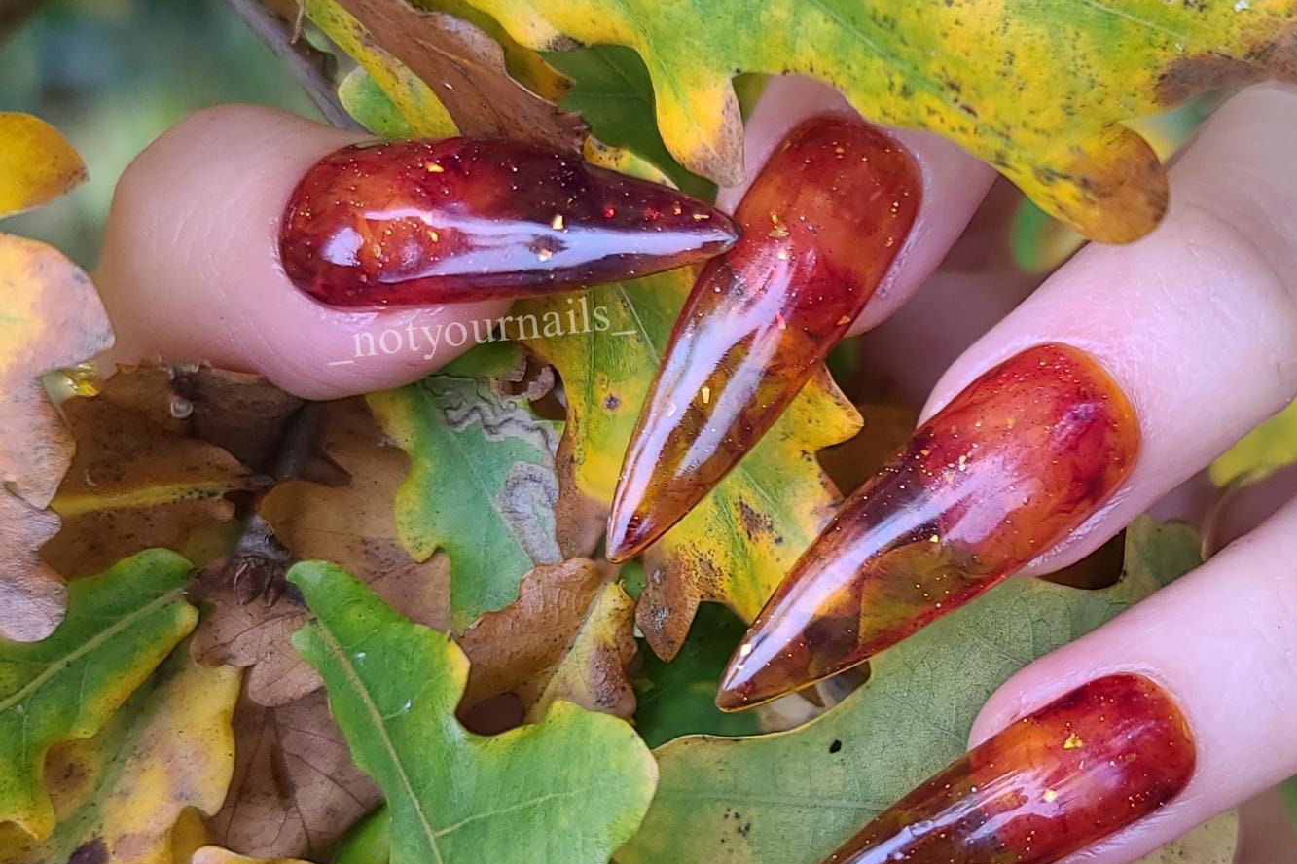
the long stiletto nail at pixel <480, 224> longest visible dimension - 1.5 inches
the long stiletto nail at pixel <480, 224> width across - 0.5 inches
